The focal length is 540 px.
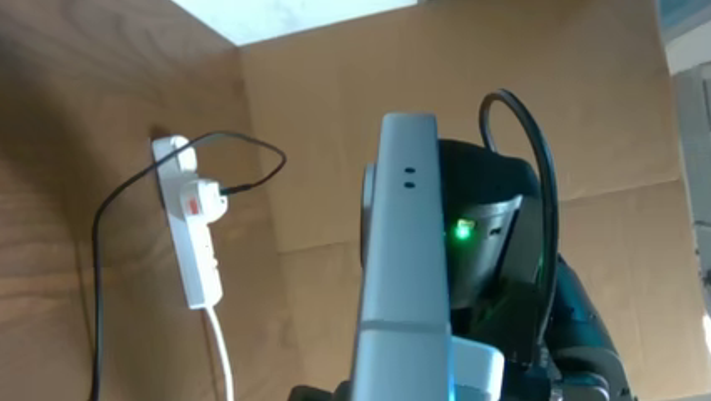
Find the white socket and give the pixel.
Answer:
[197, 246]

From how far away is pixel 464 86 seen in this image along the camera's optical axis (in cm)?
101.4

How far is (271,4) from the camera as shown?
0.91 metres

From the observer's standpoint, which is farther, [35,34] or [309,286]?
[309,286]

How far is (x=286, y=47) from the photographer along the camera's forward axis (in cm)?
107.6

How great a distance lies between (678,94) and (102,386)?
3.76m

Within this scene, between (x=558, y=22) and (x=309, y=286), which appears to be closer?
(x=558, y=22)

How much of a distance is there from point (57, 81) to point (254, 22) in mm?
525

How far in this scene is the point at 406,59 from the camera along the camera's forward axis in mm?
1033

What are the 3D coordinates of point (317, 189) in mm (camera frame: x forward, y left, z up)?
(1079, 72, 21)

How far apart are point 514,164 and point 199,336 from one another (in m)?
0.54

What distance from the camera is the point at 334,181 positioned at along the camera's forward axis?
42.19 inches

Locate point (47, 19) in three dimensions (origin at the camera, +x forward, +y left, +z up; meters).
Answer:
(0.500, 0.272, 0.160)

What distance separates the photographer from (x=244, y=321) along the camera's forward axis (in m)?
0.83

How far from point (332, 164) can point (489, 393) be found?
941mm

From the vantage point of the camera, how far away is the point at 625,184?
3.197ft

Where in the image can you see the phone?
[409,306]

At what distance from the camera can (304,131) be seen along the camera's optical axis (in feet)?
3.53
